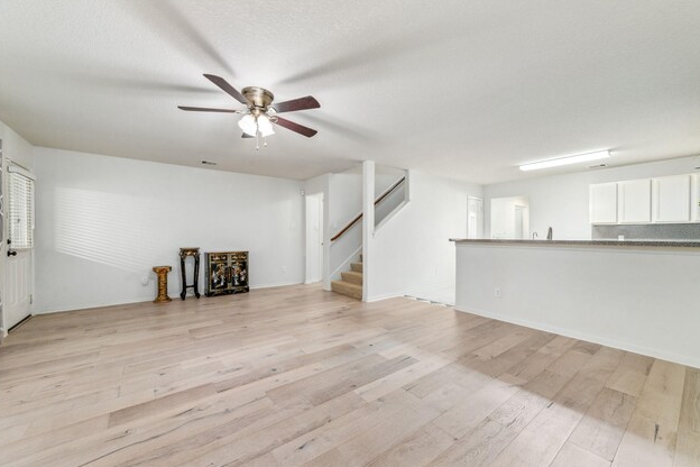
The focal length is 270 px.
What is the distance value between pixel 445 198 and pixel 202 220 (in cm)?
504

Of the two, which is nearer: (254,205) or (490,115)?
(490,115)

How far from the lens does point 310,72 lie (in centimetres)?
202

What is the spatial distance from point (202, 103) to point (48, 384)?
8.61 feet

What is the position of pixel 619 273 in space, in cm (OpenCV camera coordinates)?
(282, 42, 285)

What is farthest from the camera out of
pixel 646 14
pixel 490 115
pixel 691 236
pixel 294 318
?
pixel 691 236

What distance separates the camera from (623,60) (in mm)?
1892

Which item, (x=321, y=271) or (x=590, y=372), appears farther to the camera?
(x=321, y=271)

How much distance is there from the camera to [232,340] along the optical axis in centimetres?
296

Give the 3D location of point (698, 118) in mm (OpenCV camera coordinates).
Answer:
(3618, -1194, 2853)

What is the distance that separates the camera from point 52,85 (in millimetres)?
2221

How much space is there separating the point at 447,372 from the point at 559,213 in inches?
202

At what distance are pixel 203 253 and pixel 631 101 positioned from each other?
20.3 ft

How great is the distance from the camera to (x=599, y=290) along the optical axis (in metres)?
2.96

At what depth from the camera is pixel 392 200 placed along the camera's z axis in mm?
6582

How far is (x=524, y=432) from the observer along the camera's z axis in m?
1.61

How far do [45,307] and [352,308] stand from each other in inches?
177

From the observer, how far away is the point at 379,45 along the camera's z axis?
174 centimetres

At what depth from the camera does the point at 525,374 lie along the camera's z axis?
7.44 feet

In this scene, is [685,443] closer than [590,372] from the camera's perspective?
Yes

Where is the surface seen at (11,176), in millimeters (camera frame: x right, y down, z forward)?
(-4045, -674, 3226)

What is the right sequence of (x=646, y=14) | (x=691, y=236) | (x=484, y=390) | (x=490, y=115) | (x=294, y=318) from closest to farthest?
1. (x=646, y=14)
2. (x=484, y=390)
3. (x=490, y=115)
4. (x=294, y=318)
5. (x=691, y=236)

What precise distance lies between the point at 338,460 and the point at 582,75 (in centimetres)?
307
